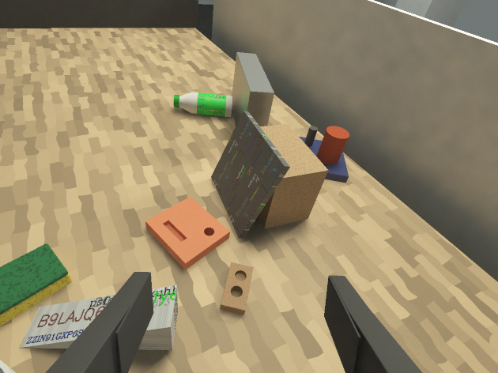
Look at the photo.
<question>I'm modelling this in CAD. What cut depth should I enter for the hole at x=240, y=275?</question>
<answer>8 mm</answer>
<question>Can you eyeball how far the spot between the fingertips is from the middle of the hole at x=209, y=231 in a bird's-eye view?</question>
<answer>223 mm</answer>
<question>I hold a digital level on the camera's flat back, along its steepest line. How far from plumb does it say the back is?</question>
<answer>42 deg</answer>
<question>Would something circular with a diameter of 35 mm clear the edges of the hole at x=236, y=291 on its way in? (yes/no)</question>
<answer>no</answer>
